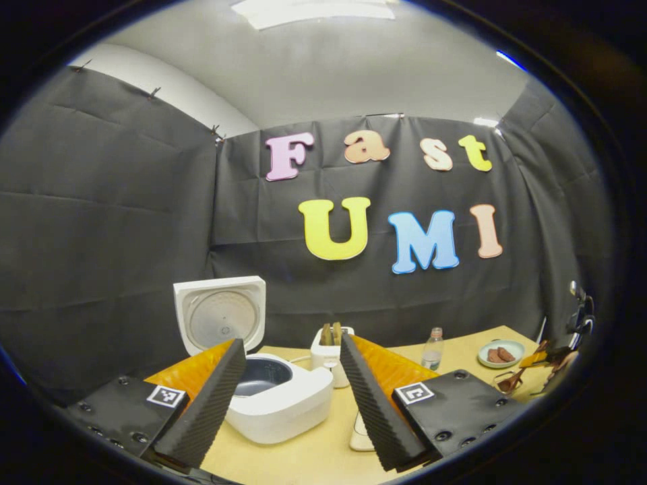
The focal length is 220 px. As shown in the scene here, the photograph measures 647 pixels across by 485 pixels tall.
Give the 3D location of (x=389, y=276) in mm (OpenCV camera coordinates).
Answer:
(318, 179, 977)

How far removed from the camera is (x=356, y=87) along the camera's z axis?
6.351 ft

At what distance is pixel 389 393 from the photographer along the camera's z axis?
0.241ft

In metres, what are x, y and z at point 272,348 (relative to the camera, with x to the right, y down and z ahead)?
(-0.243, 0.625, 0.965)

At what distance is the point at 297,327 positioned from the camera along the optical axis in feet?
3.287

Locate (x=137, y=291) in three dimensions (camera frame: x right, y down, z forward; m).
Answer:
(-0.793, 0.245, 0.652)

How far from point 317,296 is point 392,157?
3.035ft

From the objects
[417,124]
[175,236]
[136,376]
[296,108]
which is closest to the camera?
[136,376]

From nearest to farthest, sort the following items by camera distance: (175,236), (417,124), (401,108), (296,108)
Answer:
(175,236)
(417,124)
(401,108)
(296,108)

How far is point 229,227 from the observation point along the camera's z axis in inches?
46.23

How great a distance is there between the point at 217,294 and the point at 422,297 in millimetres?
885

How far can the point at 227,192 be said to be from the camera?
48.69 inches

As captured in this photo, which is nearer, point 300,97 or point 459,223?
point 459,223

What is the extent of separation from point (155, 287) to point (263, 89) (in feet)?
9.555

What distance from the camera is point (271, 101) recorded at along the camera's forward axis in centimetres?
233.3

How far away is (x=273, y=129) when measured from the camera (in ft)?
4.245

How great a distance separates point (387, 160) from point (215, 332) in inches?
46.52

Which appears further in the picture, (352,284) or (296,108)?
(296,108)

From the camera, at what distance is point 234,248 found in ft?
3.728

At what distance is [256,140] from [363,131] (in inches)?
28.67

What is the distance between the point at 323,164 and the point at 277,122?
237.4 centimetres

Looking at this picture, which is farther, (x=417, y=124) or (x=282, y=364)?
(x=417, y=124)

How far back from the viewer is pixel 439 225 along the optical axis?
0.973 m
